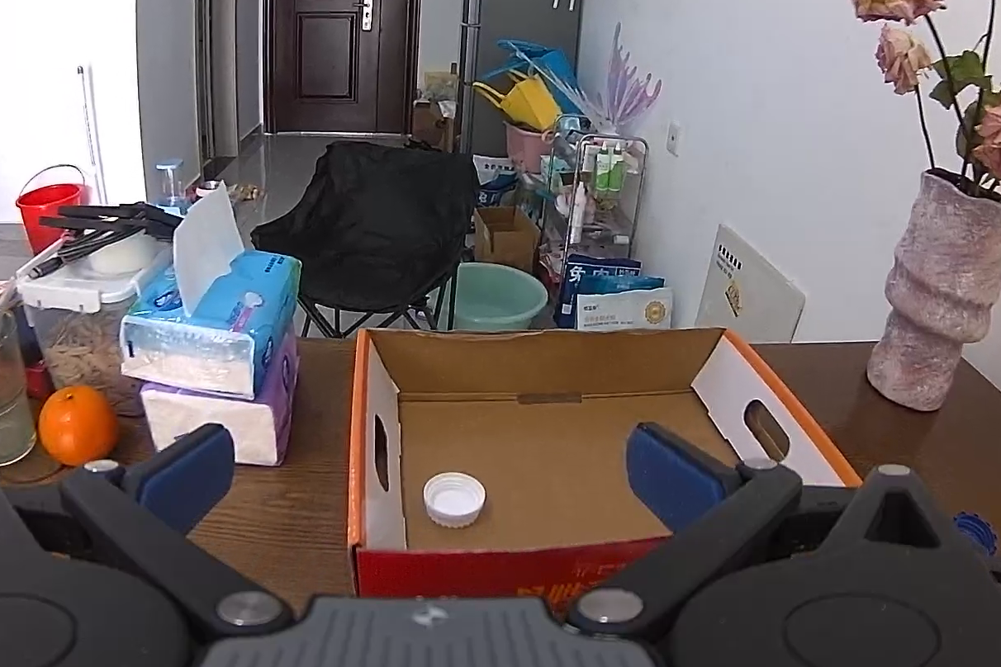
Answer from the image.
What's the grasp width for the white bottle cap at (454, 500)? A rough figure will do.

Best guess: 0.04 metres.

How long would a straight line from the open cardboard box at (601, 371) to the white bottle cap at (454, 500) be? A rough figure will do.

Around 0.19 metres, point to point.

